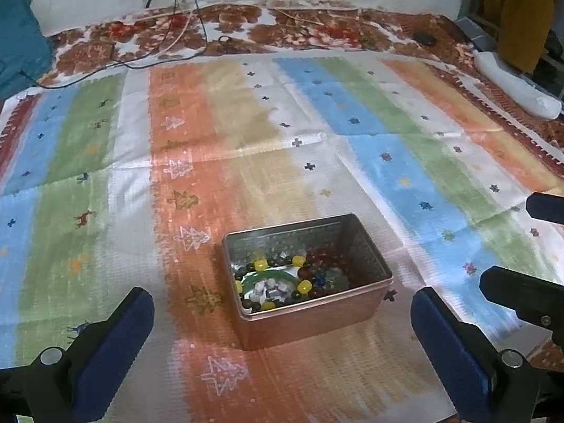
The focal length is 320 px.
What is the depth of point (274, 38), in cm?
88.3
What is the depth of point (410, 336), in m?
0.287
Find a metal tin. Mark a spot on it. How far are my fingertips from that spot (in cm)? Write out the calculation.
Where the fingertips would meet: at (281, 286), depth ~ 13.1 cm
Metal tin: at (341, 234), depth ~ 34.5 cm
Ahead = object depth - fingertip depth = 34.5 - 13.1 = 21.4 cm
Right of the fingertips ~ 6.5 cm
Down from the fingertips ~ -0.1 cm
Distance = sqrt(ahead**2 + right**2 + down**2) = sqrt(21.4**2 + 6.5**2 + (-0.1)**2) = 22.4 cm
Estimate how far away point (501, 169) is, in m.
0.544
